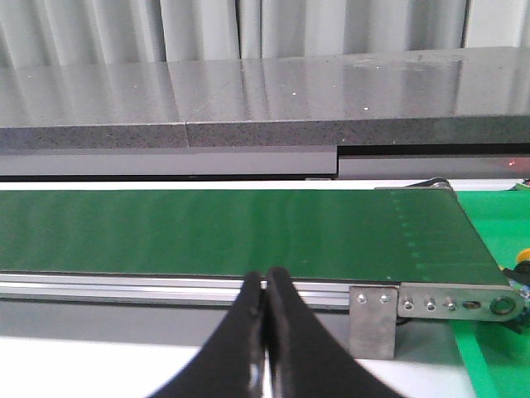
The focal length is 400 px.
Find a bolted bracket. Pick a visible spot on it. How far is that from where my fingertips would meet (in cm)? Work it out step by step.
Where the fingertips would meet: at (270, 300), depth ~ 11.7 cm
Bolted bracket: at (373, 319), depth ~ 30.3 cm
Ahead = object depth - fingertip depth = 30.3 - 11.7 = 18.6 cm
Right of the fingertips ~ 7.7 cm
Down from the fingertips ~ 6.4 cm
Total distance = sqrt(ahead**2 + right**2 + down**2) = sqrt(18.6**2 + 7.7**2 + 6.4**2) = 21.1 cm
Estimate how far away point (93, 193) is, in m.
0.47
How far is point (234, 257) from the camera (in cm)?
33.8
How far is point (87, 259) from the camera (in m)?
0.35
